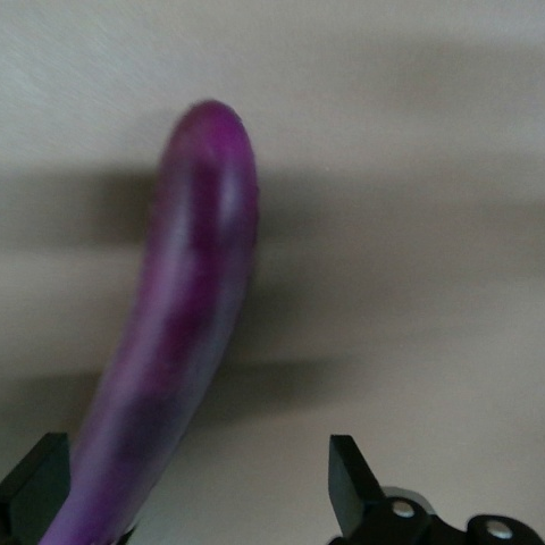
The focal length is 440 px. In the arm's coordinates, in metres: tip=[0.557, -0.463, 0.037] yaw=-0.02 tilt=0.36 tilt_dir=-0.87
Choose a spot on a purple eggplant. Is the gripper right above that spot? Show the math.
Purple eggplant: at (200, 239)
Going straight down, the gripper lands at: (196, 427)
Error right in the picture ≈ 0.004 m
Error up in the picture ≈ 0.077 m
Picture right, in the arm's axes = (cos(yaw), sin(yaw)) = (cos(-0.02), sin(-0.02)) = (1.000, -0.020)
Picture up, in the arm's axes = (-sin(yaw), cos(yaw)) = (0.020, 1.000)
Move = error right × picture right + error up × picture up = 0.004 × (1.000, -0.020) + 0.077 × (0.020, 1.000) = (0.006, 0.077) m
Target = tip + move = (0.557, -0.463) + (0.006, 0.077) = (0.563, -0.386) m
Distance to move = √(0.006² + 0.077²) = 0.077 m
Lined up (within 0.02 m)? 0.077 ≥ 0.02, so no
